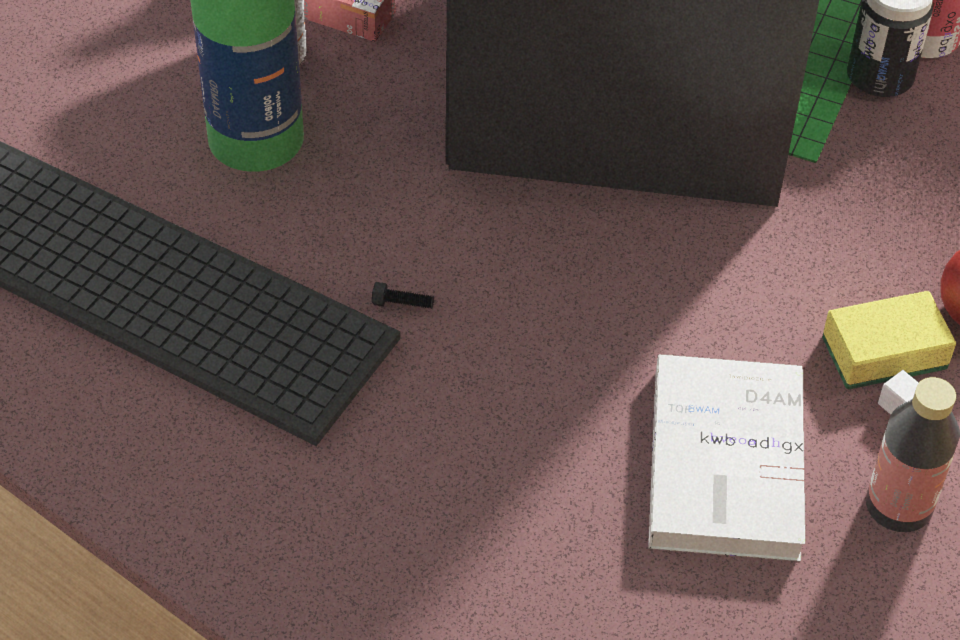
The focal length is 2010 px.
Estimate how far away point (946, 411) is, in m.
1.490
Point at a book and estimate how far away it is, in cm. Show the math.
Position in the image: (727, 458)
Edges: (652, 454), (803, 461)
Size in pixels = sqrt((803 - 652)**2 + (461 - 454)**2) = 151 px
Physical size ~ 12.0 cm
Distance from the camera = focal length * physical size / size in pixels = 2010 * 12.0 / 151 = 159.7 cm
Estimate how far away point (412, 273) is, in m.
1.751
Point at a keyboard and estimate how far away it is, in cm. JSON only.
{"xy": [183, 300], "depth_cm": 170.5}
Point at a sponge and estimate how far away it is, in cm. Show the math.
Position in the image: (888, 339)
Edges: (829, 352), (948, 328)
Size in pixels = sqrt((948 - 829)**2 + (352 - 328)**2) = 121 px
Physical size ~ 10.0 cm
Distance from the camera = focal length * physical size / size in pixels = 2010 * 10.0 / 121 = 166.1 cm
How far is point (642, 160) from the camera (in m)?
1.781
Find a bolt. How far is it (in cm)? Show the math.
Position in the image: (399, 297)
Edges: (372, 293), (433, 301)
Size in pixels = sqrt((433 - 372)**2 + (301 - 293)**2) = 62 px
Physical size ~ 5.3 cm
Distance from the camera = focal length * physical size / size in pixels = 2010 * 5.3 / 62 = 171.8 cm
